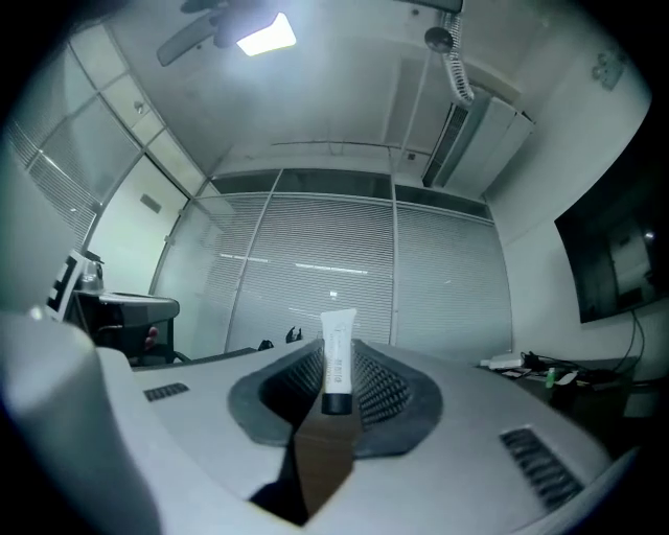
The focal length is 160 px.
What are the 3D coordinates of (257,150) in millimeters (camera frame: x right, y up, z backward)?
(-1199, 1709, -1990)

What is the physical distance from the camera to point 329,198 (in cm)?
154.0

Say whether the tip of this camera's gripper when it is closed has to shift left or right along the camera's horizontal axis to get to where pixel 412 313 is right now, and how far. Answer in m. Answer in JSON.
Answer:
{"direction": "right", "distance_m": 0.604}

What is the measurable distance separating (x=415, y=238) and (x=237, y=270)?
5.421ft

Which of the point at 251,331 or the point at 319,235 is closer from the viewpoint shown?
the point at 251,331

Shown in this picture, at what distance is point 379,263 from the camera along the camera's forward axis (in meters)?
1.285

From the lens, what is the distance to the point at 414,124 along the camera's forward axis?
4.993 ft

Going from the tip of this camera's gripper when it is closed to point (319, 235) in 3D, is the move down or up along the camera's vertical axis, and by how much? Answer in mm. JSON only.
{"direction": "up", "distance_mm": 289}

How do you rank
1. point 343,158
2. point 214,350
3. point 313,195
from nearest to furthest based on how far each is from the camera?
point 214,350 < point 313,195 < point 343,158

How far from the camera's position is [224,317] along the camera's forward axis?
1161mm

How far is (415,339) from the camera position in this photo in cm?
105.6

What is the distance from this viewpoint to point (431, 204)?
59.34 inches

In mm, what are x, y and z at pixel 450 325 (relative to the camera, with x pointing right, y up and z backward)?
(927, -517, -1066)

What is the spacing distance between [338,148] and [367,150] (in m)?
0.393

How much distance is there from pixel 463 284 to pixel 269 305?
1.679 meters

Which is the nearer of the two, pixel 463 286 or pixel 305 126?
pixel 463 286

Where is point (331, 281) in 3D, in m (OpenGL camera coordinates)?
(-0.030, -0.157, -1.246)

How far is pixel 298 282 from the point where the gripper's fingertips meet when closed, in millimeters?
1187

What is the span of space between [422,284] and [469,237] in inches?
31.62

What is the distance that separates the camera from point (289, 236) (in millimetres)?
1405

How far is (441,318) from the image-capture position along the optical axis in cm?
109.3

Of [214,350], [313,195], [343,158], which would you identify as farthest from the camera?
[343,158]

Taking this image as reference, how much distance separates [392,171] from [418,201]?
48.7 centimetres

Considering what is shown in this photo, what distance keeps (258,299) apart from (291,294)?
0.933ft

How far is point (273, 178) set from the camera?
1.750 m

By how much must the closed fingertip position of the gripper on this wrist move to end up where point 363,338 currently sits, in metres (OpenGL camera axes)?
(0.210, -0.508, -0.980)

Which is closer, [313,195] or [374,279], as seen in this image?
[374,279]
